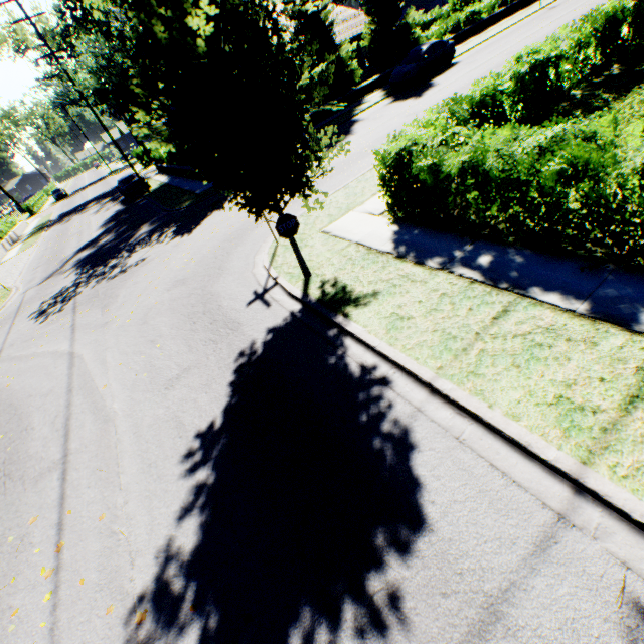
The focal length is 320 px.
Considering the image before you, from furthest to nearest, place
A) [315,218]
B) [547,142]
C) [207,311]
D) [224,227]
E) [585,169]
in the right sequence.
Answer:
[224,227], [315,218], [207,311], [547,142], [585,169]

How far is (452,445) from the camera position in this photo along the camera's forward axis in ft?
12.6

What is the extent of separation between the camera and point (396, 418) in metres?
4.33

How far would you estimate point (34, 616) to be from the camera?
404 cm

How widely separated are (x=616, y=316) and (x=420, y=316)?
249 centimetres

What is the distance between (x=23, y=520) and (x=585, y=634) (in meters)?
7.49

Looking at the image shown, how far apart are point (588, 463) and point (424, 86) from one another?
75.4ft

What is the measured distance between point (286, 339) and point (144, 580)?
13.1 feet

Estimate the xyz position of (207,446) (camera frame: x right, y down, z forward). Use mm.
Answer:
(-1800, 1958, 5074)

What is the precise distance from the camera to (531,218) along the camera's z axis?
207 inches

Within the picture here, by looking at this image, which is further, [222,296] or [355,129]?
[355,129]

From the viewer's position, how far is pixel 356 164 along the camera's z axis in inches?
509

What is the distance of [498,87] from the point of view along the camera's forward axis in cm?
792

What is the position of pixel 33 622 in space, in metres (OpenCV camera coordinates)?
(-3.57, 3.72, 3.99)

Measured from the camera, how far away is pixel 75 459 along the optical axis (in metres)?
5.91

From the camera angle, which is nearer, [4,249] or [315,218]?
[315,218]

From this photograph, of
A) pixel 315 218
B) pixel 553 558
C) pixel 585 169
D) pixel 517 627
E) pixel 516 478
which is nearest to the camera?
pixel 517 627

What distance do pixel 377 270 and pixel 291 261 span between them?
8.73 feet

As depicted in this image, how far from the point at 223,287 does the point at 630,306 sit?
828cm

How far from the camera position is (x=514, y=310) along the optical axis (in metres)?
4.80

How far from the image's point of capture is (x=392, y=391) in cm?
465

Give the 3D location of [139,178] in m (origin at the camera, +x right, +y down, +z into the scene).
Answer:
(-14.06, -11.04, 24.80)
